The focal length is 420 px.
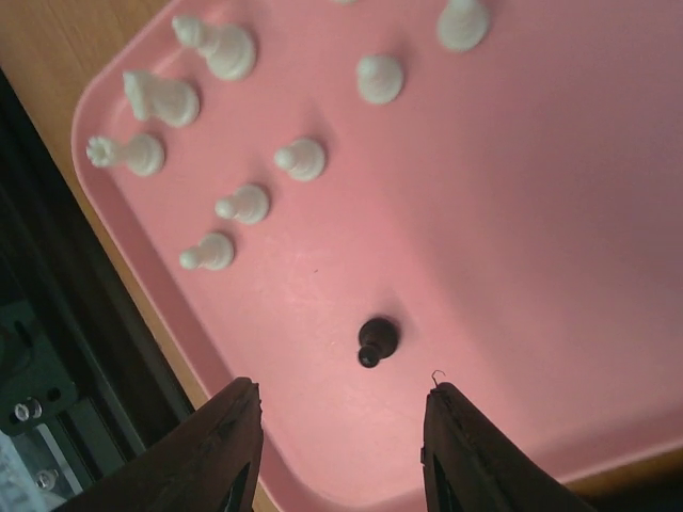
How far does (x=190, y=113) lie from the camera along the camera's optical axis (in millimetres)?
167

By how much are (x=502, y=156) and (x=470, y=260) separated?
38mm

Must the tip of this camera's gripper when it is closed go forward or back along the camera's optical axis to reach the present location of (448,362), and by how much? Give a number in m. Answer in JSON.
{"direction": "forward", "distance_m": 0.063}

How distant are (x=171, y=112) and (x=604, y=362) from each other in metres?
0.183

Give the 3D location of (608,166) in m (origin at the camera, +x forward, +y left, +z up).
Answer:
(0.133, -0.086, 0.028)

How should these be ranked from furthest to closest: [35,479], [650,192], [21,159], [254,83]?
1. [35,479]
2. [21,159]
3. [254,83]
4. [650,192]

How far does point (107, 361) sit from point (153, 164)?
0.359 ft

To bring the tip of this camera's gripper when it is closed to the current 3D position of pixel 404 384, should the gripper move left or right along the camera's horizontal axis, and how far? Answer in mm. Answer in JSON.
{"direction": "right", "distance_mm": 24}

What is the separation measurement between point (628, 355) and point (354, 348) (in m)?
0.096

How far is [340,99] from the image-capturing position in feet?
0.502

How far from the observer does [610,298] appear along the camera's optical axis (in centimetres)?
13.9

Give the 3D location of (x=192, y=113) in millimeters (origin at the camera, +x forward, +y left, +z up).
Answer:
(167, 60, 57)

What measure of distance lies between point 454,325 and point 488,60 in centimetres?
9.3

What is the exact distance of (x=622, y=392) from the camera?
14.3 centimetres

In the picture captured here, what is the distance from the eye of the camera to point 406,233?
15.5 centimetres

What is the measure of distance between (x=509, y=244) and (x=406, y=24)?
8.4cm

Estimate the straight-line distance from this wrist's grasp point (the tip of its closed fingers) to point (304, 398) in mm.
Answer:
89

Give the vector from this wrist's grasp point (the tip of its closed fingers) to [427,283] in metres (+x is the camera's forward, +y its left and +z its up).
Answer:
(0.061, -0.031, 0.023)

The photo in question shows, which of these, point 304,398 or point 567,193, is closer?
point 567,193

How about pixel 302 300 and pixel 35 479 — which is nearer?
pixel 302 300

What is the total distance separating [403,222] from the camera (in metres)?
0.155

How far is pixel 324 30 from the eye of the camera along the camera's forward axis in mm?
151

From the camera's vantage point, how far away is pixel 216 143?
0.170 metres

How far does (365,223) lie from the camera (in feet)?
0.520

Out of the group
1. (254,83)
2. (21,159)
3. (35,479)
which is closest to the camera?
(254,83)

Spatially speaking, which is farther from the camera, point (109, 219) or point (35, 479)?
point (35, 479)

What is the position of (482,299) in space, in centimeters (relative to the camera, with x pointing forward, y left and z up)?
(15.1, -5.1, -1.6)
